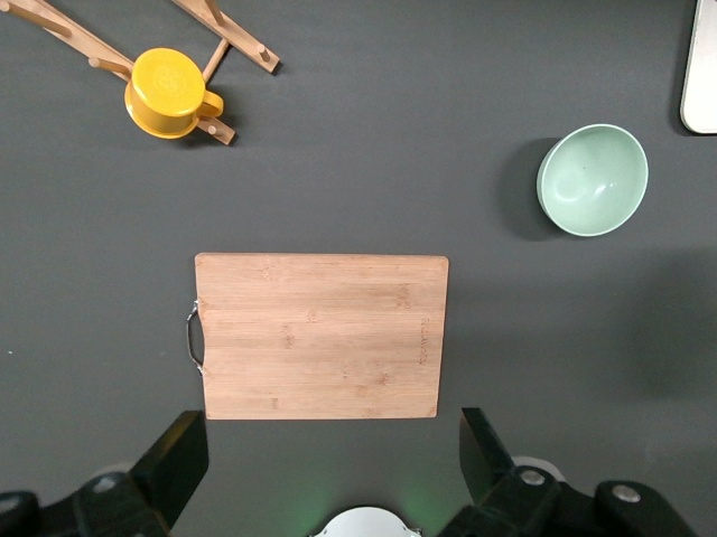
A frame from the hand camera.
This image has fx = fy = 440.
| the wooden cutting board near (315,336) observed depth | 0.596 meters |
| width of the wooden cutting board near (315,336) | 0.325 meters |
